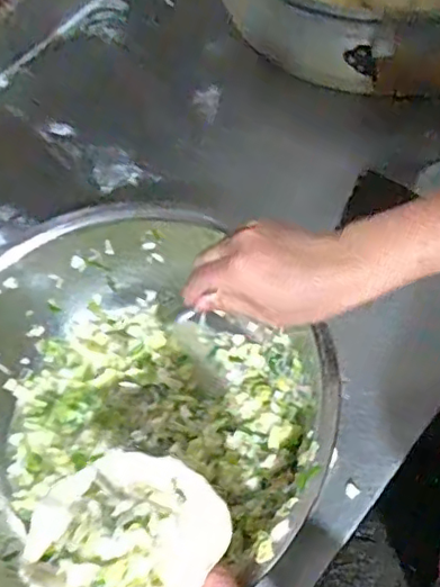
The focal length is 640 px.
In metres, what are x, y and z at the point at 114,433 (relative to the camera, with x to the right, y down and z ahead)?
(-0.098, 0.139, 0.639)

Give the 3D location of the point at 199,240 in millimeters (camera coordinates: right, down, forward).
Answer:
(-14, -47, 609)

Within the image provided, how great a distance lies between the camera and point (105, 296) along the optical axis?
0.69 meters

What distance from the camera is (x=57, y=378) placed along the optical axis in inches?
26.78

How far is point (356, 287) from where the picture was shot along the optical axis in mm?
421

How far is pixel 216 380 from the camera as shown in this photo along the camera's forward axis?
64.6 centimetres

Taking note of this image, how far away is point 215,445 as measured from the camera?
1.988 ft

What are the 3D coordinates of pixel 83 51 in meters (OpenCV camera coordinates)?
(-0.173, -0.323, 0.950)

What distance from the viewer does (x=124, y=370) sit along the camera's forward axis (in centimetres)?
66.9

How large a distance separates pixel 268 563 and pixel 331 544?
0.15m

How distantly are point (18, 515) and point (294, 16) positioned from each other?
620 mm

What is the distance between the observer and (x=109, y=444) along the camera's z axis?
0.64 m

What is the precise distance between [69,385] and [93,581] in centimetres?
30.6

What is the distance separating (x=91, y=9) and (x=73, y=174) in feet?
0.91

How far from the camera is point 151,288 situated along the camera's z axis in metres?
0.68

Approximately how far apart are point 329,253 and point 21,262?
1.114 feet

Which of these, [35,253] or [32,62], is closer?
[35,253]

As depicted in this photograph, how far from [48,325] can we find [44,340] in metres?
0.02

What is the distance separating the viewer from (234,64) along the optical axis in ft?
2.87
